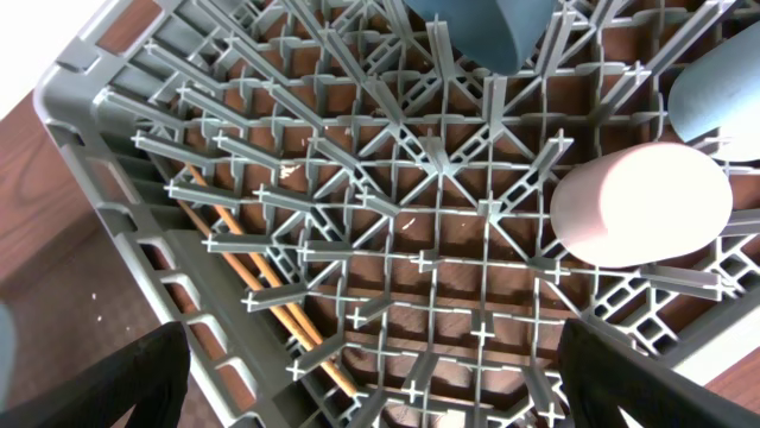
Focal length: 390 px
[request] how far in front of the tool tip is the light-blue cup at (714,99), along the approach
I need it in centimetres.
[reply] 15.9
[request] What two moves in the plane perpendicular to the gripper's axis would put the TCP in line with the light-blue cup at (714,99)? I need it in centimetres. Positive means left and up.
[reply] [-19.5, 3.9]
